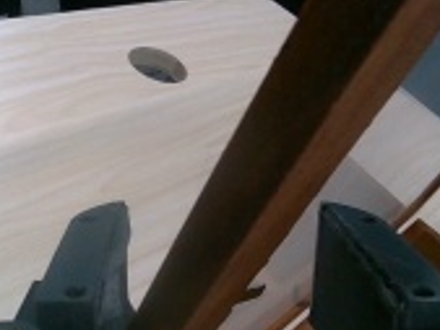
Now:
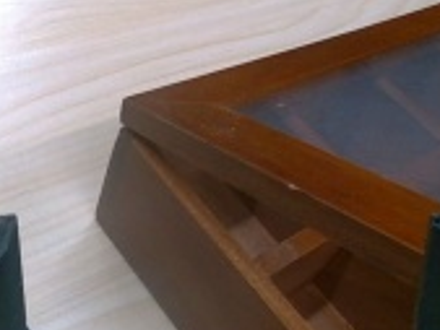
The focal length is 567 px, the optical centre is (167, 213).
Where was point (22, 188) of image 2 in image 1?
out of view
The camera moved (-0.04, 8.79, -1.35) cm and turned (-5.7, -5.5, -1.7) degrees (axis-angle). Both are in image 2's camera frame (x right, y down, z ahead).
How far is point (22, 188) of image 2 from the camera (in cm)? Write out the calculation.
In image 1: out of view, so can't triangulate
Depth ≈ 22.9 cm
